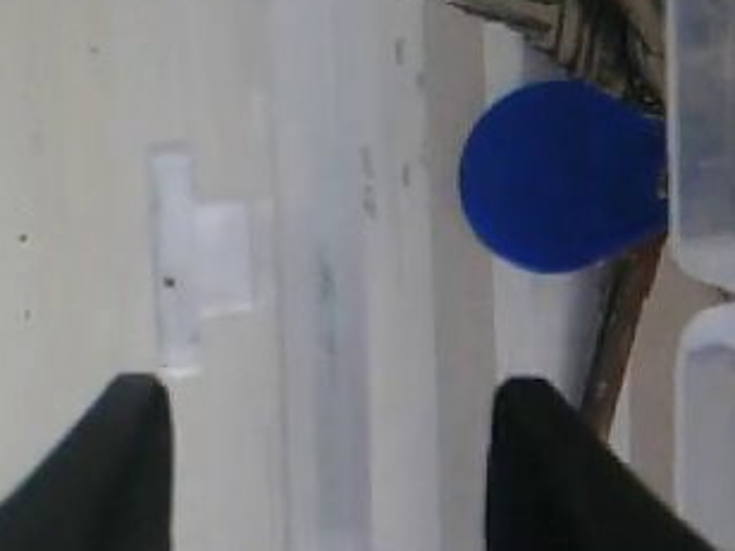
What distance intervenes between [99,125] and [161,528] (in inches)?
6.05

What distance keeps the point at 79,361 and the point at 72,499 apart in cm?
17.4

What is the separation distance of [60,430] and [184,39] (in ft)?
0.294

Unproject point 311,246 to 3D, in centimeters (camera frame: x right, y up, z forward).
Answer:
(-1.3, 0.7, 27.7)

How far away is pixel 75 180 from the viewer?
25.1 centimetres

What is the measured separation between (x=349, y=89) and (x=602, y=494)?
0.613 feet

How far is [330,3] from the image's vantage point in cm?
26.8

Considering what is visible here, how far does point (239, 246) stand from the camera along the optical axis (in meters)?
0.271

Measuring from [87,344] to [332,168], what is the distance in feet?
0.223

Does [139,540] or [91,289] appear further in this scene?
[91,289]

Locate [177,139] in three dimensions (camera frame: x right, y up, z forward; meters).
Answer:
(-0.042, 0.030, 0.259)

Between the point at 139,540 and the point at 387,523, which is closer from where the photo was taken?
the point at 139,540

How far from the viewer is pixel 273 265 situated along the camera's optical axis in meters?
0.275

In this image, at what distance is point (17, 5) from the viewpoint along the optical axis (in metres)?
0.238

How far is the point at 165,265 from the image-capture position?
0.265 meters

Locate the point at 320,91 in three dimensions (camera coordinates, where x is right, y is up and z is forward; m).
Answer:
(-0.011, 0.043, 0.270)

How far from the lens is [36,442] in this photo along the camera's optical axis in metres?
0.260

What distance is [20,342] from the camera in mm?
254

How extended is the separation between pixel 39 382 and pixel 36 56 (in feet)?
0.231

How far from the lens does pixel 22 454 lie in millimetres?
259
